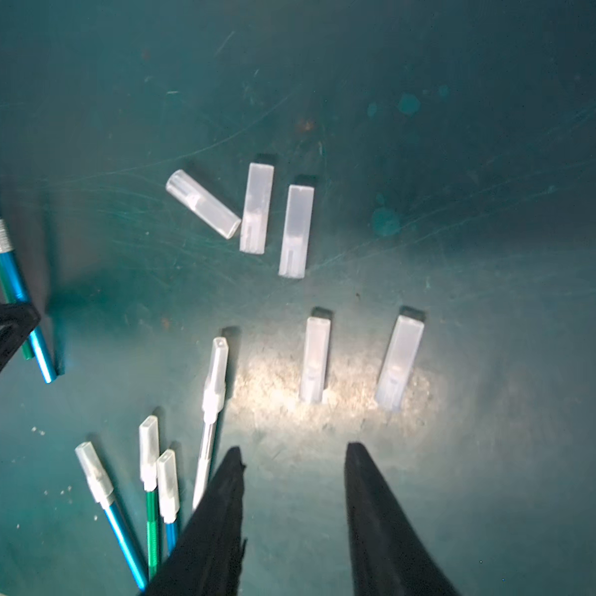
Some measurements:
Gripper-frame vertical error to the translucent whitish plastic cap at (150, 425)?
Down: 8.9 cm.

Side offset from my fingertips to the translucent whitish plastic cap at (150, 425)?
Left: 9.2 cm.

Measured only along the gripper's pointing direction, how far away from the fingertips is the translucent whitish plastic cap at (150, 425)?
Approx. 9.3 cm.

